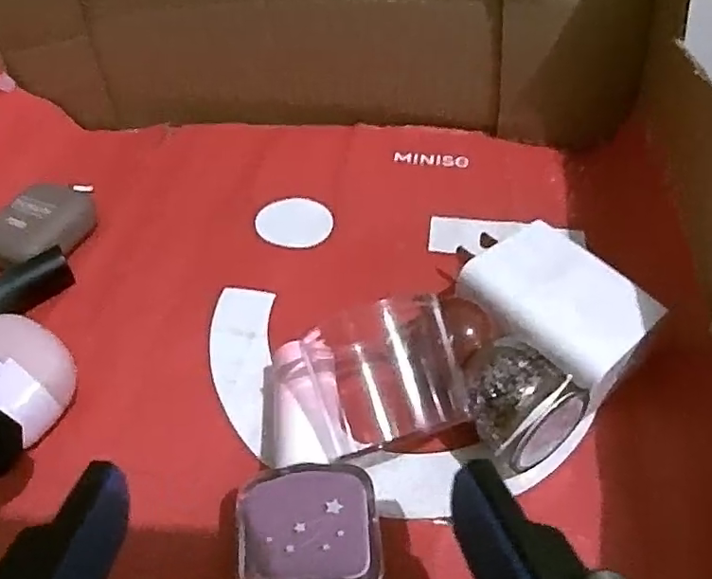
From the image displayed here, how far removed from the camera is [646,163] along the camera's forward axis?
228 mm

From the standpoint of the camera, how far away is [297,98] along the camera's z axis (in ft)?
0.93

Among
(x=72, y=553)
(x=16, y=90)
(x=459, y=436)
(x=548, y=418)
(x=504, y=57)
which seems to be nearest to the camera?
(x=72, y=553)

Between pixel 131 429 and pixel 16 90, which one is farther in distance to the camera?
pixel 16 90

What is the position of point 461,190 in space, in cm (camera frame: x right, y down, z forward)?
(4.7, -4.4, 25.4)

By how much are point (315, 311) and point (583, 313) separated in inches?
3.62

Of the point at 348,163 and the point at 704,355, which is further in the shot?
the point at 348,163

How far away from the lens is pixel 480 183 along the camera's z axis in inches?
10.11

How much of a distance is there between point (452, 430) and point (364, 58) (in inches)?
7.09

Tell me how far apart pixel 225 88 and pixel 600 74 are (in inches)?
7.37

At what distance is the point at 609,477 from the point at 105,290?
0.636 ft

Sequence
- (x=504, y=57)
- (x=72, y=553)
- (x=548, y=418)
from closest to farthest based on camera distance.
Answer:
(x=72, y=553) < (x=548, y=418) < (x=504, y=57)

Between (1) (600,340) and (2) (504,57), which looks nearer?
(1) (600,340)

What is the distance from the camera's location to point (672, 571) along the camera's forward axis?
0.410 feet

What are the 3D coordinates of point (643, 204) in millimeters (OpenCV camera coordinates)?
(120, -36, 218)

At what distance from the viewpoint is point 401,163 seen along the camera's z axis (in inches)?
10.58

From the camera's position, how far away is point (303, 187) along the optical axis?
25.8cm

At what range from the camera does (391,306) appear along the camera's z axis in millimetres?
168

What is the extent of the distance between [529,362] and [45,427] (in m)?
0.15

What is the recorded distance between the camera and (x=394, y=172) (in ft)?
0.87

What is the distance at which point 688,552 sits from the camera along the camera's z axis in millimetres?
125

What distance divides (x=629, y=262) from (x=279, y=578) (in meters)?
0.17

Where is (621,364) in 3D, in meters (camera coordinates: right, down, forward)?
(0.080, 0.021, 0.159)
